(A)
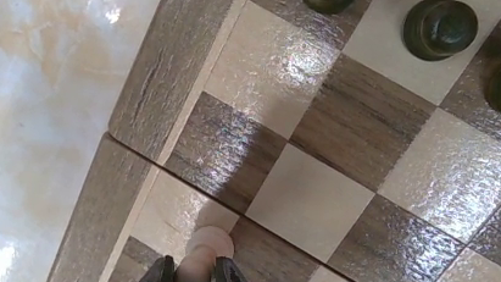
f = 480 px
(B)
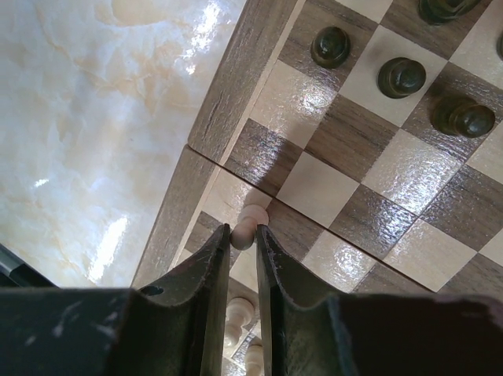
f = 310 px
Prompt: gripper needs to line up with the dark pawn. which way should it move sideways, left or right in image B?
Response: right

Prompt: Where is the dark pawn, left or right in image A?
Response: right

